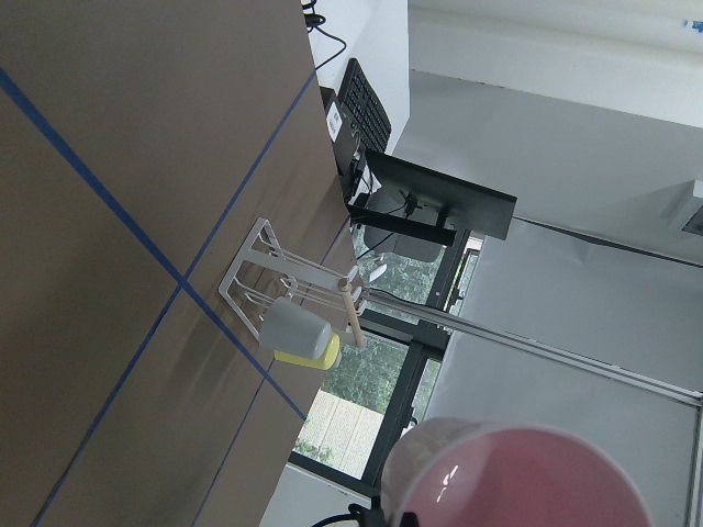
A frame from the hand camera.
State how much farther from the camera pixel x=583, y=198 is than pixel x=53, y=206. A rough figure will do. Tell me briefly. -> Approximately 2.22 m.
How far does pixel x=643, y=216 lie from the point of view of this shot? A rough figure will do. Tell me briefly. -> Roughly 2.60 m from the viewpoint.
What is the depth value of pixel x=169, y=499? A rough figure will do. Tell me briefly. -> About 0.77 m.
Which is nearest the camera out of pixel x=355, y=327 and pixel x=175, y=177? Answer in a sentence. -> It looks like pixel x=175, y=177 is nearer.
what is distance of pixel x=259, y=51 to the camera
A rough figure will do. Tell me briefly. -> Depth: 0.64 m.
